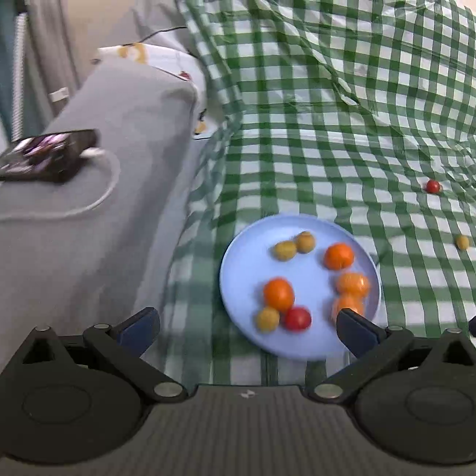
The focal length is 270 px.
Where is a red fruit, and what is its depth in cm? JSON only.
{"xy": [297, 319], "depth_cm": 28.2}
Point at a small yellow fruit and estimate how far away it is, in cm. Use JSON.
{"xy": [268, 318], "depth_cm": 28.3}
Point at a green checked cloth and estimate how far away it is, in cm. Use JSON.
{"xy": [349, 103], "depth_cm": 51.5}
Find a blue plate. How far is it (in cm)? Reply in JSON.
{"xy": [248, 266], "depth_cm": 33.3}
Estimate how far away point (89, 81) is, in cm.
32.1
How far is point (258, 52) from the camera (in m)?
0.482
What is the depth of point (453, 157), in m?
0.522
